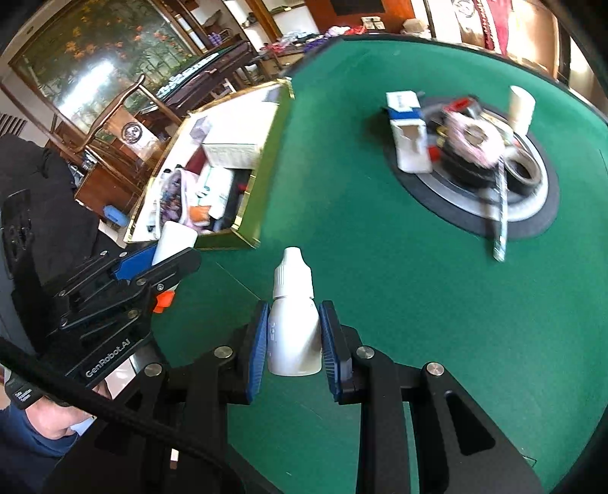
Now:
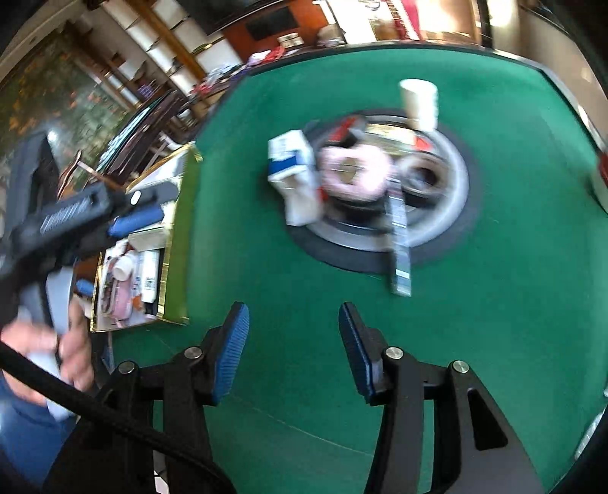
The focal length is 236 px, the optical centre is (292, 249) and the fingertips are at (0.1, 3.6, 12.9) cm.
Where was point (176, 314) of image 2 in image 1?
[250, 231]
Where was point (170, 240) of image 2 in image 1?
[259, 159]
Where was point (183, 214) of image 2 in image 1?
[273, 138]
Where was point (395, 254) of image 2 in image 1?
[500, 223]
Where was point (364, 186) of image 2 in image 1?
[486, 155]
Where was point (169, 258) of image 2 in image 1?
[256, 174]
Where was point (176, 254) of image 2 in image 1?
[262, 173]
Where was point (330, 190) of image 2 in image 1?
[458, 146]
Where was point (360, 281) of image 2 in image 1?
[464, 238]
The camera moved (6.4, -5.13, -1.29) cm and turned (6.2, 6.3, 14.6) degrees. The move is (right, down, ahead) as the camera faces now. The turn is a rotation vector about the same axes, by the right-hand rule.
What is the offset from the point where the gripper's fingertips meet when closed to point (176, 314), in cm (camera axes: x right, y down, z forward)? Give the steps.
Match in image 1: (250, 231)
Lens distortion: too large to triangulate
Depth ≈ 23.5 cm
Right of the camera ≈ -12.9 cm
Down from the camera ≈ 7.2 cm
Offset = (right, down, depth) - fingertips = (-12.9, 7.2, 23.5) - (0.1, 3.6, 12.9) = (-13.0, 3.6, 10.6) cm
Is that point where the fingertips would close? no
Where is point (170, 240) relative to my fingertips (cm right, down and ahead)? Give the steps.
Match in image 1: (259, 159)
Lens distortion: too large to triangulate
Depth ≈ 25.7 cm
Right of the camera ≈ -14.6 cm
Down from the camera ≈ -1.1 cm
Offset = (right, down, depth) - fingertips = (-14.6, -1.1, 25.7) - (0.1, 3.6, 12.9) = (-14.7, -4.7, 12.8) cm
Is that point where the fingertips would close? no
